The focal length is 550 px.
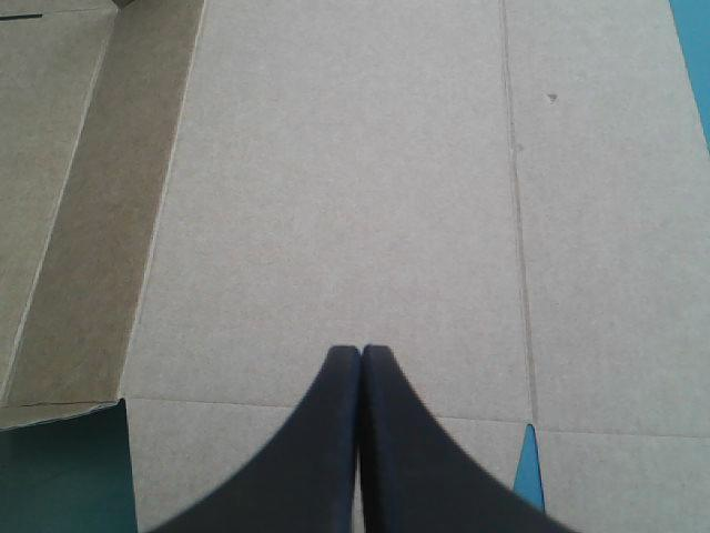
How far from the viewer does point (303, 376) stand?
0.272 metres

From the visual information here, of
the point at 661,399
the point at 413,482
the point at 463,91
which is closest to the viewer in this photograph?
the point at 413,482

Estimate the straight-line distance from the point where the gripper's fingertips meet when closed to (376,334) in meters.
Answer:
0.155

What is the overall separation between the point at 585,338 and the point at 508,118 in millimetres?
131

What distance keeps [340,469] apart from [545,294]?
0.734 ft

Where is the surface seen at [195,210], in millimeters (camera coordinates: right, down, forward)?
(-92, -18, 319)

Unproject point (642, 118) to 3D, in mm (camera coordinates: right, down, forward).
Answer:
(161, -68, 308)

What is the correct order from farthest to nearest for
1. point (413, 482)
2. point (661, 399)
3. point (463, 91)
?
point (463, 91) → point (661, 399) → point (413, 482)

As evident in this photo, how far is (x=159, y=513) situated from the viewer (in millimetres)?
252

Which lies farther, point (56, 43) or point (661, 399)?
point (56, 43)

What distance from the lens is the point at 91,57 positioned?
375mm

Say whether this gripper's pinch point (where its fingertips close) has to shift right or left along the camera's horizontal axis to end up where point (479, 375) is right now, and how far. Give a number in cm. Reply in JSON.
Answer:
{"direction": "right", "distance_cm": 5.9}

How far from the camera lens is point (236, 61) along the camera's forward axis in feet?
1.180

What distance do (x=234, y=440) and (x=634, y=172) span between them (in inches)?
9.72

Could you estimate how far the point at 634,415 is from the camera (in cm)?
24.8

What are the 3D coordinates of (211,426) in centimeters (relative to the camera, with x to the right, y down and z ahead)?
(-6.9, 9.0, 26.7)

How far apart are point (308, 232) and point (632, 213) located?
0.171m

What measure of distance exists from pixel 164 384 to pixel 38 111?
209 millimetres

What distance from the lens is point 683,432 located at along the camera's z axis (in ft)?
0.799

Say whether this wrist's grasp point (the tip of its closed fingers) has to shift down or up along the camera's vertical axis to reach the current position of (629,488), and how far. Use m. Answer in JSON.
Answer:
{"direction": "down", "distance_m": 0.074}

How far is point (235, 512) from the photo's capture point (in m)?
0.062

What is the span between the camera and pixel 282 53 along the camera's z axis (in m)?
0.358

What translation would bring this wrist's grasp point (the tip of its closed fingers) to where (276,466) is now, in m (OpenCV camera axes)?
(-0.012, -0.002, -0.049)

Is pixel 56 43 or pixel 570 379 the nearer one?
pixel 570 379

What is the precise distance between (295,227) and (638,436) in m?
0.195

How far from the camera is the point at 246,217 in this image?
1.027 ft

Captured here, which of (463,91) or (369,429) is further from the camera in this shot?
(463,91)
